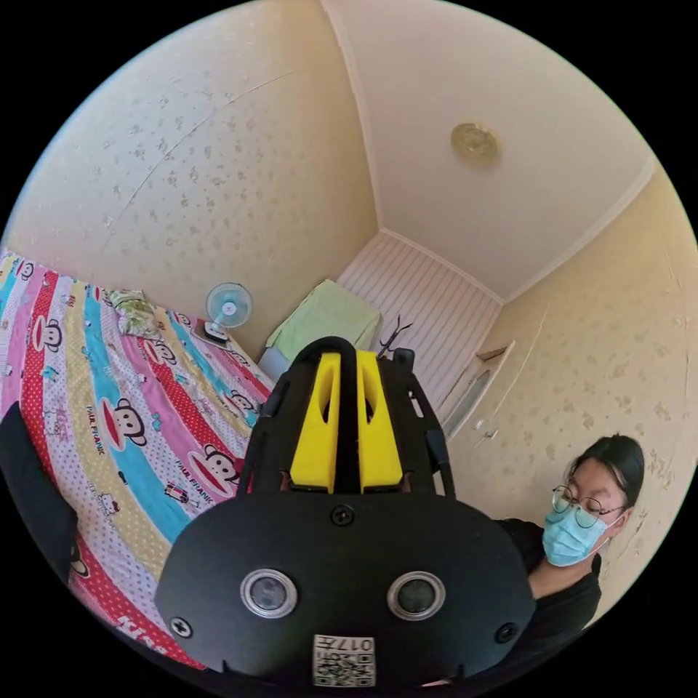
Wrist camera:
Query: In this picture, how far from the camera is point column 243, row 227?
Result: 4.1 feet.
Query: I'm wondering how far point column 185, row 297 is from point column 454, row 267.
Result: 10.2 feet.
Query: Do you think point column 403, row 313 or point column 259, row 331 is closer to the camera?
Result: Point column 259, row 331.
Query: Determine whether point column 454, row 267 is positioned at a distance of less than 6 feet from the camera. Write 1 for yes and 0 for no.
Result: 0
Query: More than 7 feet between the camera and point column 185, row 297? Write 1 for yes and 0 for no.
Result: 0
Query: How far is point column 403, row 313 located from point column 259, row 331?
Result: 5.8 feet.
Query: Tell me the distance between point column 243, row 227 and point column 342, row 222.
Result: 4.0 feet.
